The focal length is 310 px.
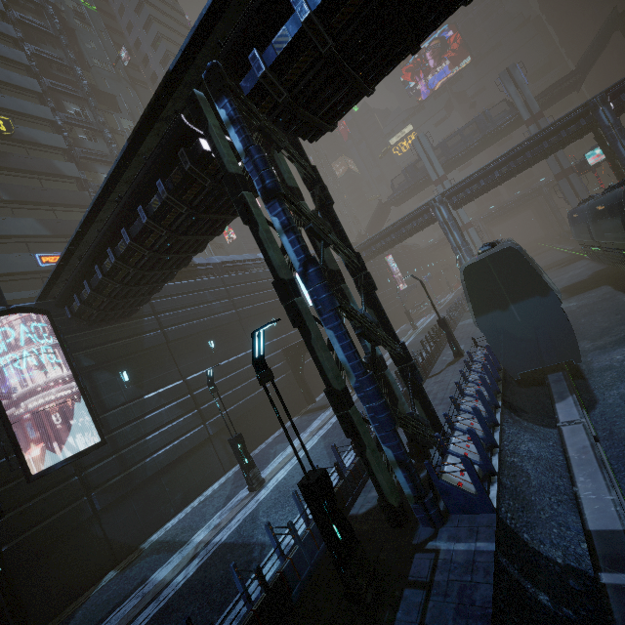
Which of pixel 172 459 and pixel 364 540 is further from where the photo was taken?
pixel 172 459

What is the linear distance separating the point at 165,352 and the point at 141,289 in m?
5.49

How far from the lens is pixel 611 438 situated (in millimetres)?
8570

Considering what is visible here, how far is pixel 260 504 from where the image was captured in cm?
1216

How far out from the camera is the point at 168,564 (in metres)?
11.0

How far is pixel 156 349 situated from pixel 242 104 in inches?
558

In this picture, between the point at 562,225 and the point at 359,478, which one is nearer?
the point at 359,478

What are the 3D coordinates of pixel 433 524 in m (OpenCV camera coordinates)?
(2.66, 4.69, 6.90)

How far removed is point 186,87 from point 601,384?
16.3 m

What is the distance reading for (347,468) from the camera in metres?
10.8

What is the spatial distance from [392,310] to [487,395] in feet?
118

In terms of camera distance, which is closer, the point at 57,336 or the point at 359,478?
the point at 359,478

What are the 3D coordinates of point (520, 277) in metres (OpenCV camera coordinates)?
(7.71, -1.28, 11.55)

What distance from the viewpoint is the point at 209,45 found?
23.6ft

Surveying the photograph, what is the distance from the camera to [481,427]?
870 centimetres

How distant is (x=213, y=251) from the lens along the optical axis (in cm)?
4381

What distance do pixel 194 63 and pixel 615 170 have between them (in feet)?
117

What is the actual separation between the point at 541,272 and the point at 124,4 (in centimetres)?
7167

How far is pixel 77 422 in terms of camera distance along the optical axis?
45.6 feet

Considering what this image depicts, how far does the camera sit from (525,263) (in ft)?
37.4

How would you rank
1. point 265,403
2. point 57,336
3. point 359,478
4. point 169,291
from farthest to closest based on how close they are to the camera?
point 265,403, point 169,291, point 57,336, point 359,478

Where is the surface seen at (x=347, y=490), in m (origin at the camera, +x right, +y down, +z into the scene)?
(1.03, 5.31, 9.31)

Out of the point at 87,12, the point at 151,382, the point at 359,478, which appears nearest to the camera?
the point at 359,478
